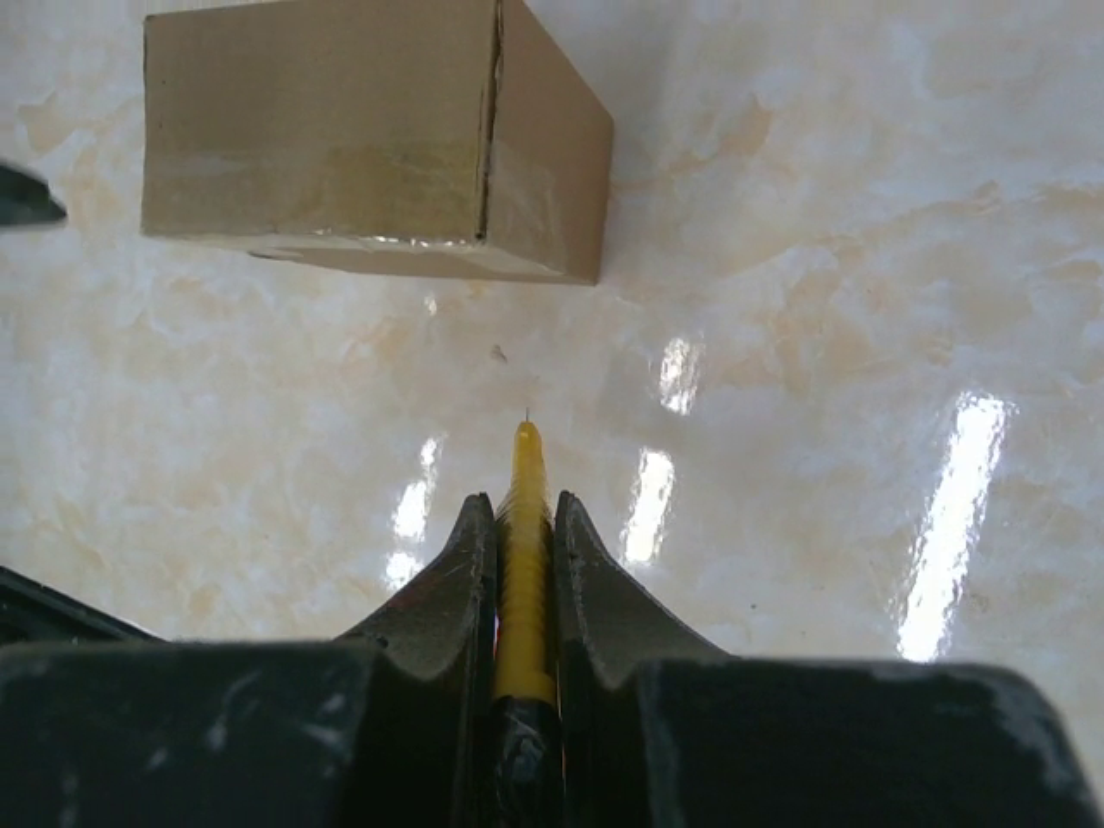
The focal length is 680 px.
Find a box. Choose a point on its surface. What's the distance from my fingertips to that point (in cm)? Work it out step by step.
Where the fingertips would meet: at (535, 511), depth ≈ 14.9 cm
Box: at (363, 137), depth ≈ 16.7 cm
Ahead = object depth − fingertip depth = 16.7 − 14.9 = 1.8 cm
Right of the fingertips ≈ -4.3 cm
Down from the fingertips ≈ -9.0 cm
Distance = √(ahead² + right² + down²) = √(1.8² + (-4.3)² + (-9.0)²) = 10.1 cm
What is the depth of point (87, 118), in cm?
33.3
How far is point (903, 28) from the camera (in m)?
0.21
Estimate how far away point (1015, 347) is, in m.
0.21
